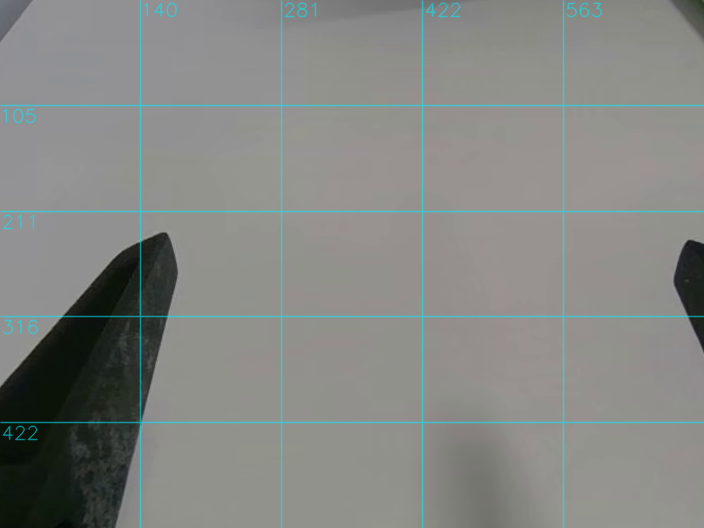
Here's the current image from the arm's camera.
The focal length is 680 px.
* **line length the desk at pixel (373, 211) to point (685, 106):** 15 cm
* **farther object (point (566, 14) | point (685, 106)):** point (566, 14)
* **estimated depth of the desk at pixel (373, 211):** 27 cm
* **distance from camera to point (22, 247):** 29 cm
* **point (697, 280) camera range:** 11 cm
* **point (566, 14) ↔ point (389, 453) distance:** 28 cm
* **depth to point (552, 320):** 22 cm
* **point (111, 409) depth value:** 9 cm
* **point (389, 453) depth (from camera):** 19 cm
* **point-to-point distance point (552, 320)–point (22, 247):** 22 cm
